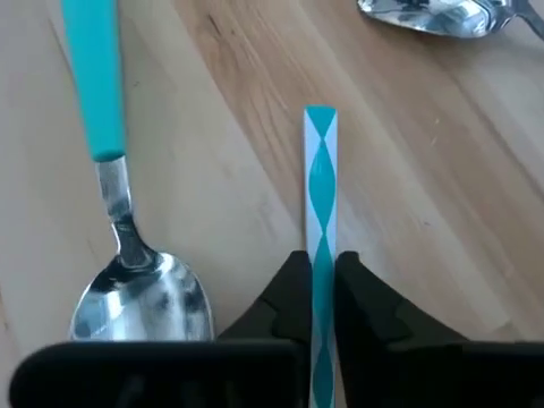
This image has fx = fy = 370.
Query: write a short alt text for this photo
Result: a black gripper reaches toward a slim teal-and-white patterned stick on a wooden surface, with shiny metal spoons nearby.
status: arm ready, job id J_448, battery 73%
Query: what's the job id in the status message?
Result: J_448
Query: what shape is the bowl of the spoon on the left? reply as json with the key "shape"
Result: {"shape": "oval"}
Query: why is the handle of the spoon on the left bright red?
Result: it isn't red, the handle of that spoon is teal.
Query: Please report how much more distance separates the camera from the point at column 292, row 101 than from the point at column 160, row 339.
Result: About 0.9 inches
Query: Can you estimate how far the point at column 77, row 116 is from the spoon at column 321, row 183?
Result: About 3.1 inches
